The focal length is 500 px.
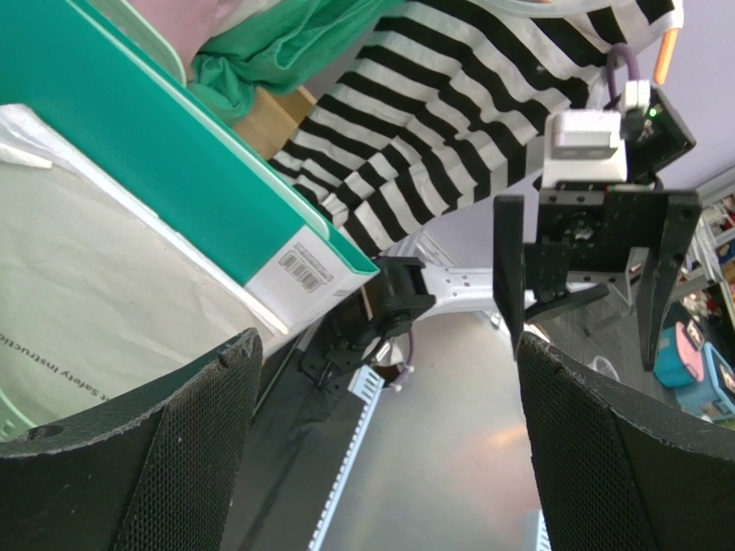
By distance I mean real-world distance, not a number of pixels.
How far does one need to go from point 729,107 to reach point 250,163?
0.680 meters

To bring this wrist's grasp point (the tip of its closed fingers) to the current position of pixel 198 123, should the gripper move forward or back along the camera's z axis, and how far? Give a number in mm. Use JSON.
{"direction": "forward", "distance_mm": 104}

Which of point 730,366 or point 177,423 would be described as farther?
point 730,366

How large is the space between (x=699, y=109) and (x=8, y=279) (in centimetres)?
78.2

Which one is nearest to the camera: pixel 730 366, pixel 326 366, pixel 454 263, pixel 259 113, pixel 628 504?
pixel 628 504

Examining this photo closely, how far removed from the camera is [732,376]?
357.5cm

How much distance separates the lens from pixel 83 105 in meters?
0.258

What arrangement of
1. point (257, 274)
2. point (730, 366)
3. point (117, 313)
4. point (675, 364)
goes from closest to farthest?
point (257, 274), point (117, 313), point (675, 364), point (730, 366)

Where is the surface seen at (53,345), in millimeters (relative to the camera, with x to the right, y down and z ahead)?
(-214, 48, 345)

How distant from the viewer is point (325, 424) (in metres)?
0.590

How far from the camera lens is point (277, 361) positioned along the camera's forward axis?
0.591 metres

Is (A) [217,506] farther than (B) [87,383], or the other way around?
(B) [87,383]

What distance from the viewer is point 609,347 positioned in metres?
3.155

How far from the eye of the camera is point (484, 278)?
65.0 cm

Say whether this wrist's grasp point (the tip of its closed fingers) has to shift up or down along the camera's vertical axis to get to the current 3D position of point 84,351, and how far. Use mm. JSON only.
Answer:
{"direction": "down", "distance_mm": 32}

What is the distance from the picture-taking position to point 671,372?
3.375 meters

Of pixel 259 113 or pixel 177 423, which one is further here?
pixel 259 113

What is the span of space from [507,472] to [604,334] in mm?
2786

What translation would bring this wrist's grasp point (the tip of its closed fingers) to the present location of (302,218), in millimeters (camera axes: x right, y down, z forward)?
(-41, -51, 117)

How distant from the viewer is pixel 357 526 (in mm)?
553

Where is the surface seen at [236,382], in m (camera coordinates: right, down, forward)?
(-0.034, 0.028, 0.130)

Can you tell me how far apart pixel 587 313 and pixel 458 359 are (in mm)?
2711

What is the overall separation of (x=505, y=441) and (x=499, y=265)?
0.503 m

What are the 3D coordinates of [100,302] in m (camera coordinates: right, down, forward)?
(-0.165, 0.017, 0.314)

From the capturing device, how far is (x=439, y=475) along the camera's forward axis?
0.664m

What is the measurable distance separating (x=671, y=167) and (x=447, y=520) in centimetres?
58.8

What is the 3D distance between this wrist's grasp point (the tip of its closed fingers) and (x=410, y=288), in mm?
430
